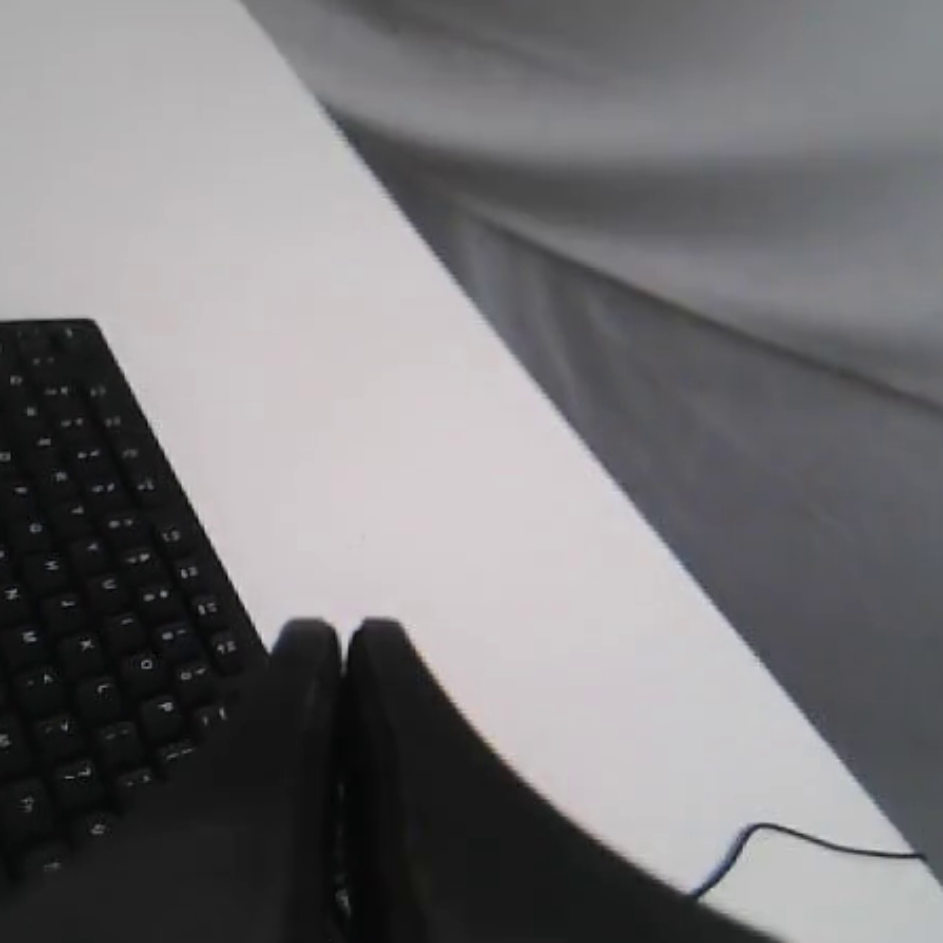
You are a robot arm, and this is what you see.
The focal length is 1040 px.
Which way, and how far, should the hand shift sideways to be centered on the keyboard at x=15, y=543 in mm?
123mm to the left
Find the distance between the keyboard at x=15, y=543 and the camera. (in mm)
roughly 413mm
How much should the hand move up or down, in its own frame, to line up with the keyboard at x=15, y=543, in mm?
103mm down
